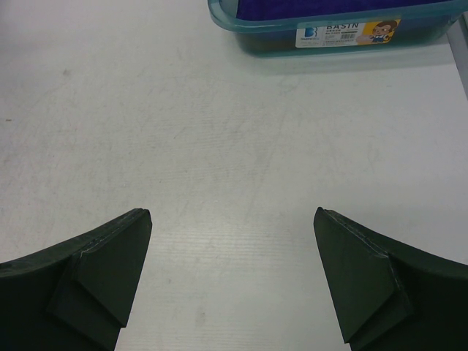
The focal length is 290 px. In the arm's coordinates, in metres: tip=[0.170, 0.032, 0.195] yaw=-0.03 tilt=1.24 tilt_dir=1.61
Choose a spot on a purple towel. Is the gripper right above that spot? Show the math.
Purple towel: pixel (251, 10)
Spot straight below the gripper: (261, 252)
Gap right in the picture ≈ -0.002 m
Gap up in the picture ≈ 0.364 m
Picture right, in the arm's axes = (cos(yaw), sin(yaw)) = (cos(-0.03), sin(-0.03)) = (1.000, -0.030)
Picture up, in the arm's axes = (-sin(yaw), cos(yaw)) = (0.030, 1.000)
Move = gap right × picture right + gap up × picture up = -0.002 × (1.000, -0.030) + 0.364 × (0.030, 1.000) = (0.009, 0.364) m
Target = tip + move = (0.170, 0.032) + (0.009, 0.364) = (0.179, 0.396) m
Length of the move = √(0.009² + 0.364²) = 0.364 m
Lined up (within 0.02 m)? 0.364 ≥ 0.02, so no
